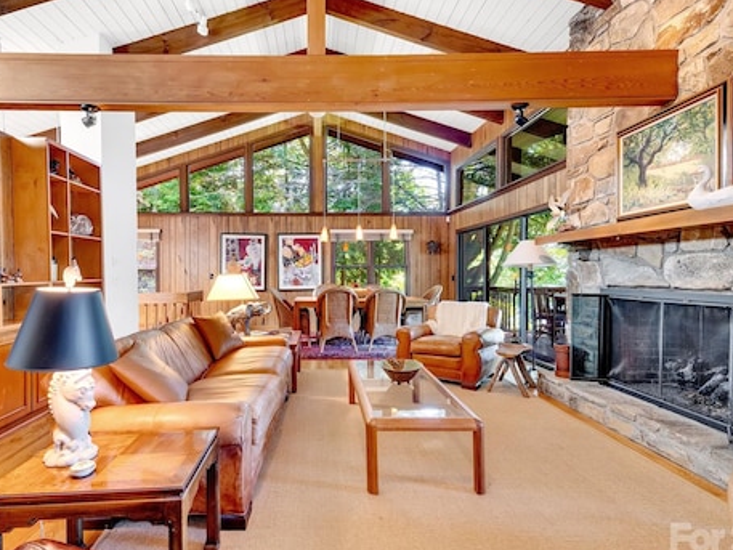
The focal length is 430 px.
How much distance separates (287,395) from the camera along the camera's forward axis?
13.0 feet

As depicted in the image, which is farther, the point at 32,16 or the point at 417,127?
the point at 417,127

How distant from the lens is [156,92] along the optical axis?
9.32 ft

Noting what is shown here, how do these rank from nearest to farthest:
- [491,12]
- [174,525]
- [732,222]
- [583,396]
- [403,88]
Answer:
[174,525], [732,222], [403,88], [583,396], [491,12]

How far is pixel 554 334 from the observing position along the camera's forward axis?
5343mm

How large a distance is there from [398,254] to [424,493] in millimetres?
6602

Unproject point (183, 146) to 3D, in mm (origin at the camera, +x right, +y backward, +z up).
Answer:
(-3522, -7816, 2447)

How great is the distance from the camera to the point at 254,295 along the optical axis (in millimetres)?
3812

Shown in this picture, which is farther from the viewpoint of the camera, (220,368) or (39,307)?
(220,368)

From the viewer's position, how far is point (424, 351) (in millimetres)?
4704

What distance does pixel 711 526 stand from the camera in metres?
2.17

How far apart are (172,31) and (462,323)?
4590 millimetres

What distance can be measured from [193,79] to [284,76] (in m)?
0.64

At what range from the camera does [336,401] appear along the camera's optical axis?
3929 mm

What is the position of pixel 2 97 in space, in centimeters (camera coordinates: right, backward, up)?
(-247, -264, 120)

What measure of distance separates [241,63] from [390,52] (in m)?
3.29

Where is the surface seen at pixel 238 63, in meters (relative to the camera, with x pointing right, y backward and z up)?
(-0.92, -2.93, 1.49)

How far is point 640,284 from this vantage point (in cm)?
352

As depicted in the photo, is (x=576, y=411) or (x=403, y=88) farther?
(x=576, y=411)

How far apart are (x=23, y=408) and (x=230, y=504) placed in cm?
238

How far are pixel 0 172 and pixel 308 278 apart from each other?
5.63 metres

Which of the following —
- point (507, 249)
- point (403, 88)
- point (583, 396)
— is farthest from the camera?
point (507, 249)

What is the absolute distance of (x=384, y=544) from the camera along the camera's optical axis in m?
1.88
